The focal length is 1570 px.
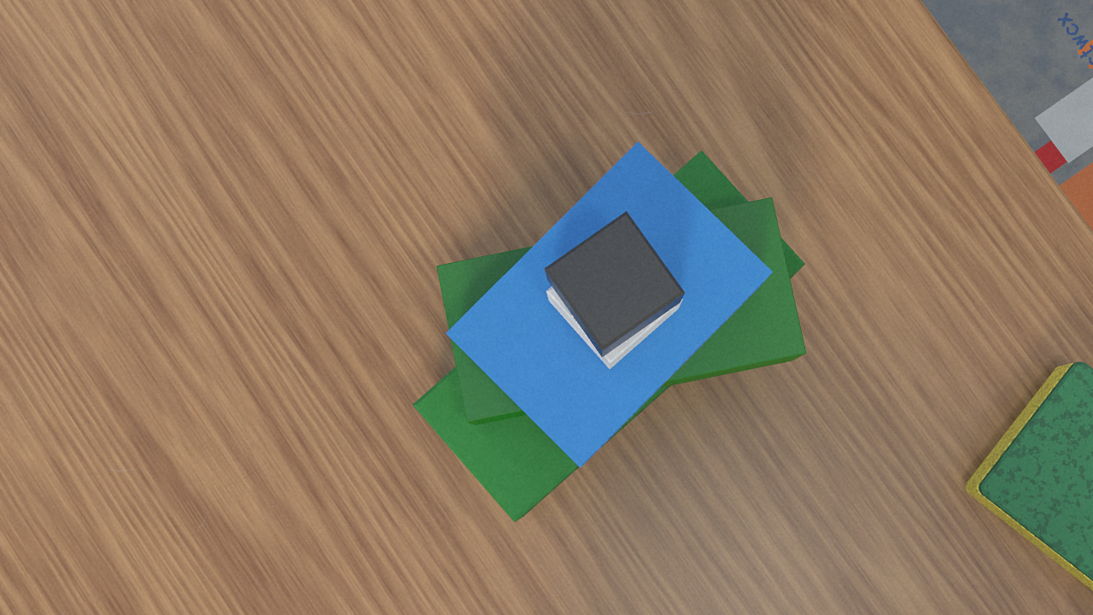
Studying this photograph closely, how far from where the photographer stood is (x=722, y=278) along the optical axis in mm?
512

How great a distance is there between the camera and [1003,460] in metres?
0.636

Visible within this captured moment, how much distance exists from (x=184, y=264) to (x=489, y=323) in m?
0.224

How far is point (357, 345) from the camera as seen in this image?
680 millimetres

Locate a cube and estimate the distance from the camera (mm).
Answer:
(614, 284), 453 mm

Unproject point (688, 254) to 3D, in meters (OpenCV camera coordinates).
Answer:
(0.047, -0.017, 0.513)

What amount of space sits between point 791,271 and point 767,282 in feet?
0.145

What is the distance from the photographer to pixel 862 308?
0.674m

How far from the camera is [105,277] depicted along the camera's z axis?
68.7 cm

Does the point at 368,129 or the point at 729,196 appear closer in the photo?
the point at 729,196

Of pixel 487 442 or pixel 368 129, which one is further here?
pixel 368 129

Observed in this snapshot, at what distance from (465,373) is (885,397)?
0.677ft

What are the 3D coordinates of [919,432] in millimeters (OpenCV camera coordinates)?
(159, 53, 668)

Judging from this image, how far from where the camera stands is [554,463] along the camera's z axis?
597 millimetres

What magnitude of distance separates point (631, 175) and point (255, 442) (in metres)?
0.245

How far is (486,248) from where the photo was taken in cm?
68.2

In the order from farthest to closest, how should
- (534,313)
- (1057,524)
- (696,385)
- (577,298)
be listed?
(696,385), (1057,524), (534,313), (577,298)

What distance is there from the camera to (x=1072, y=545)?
632 mm
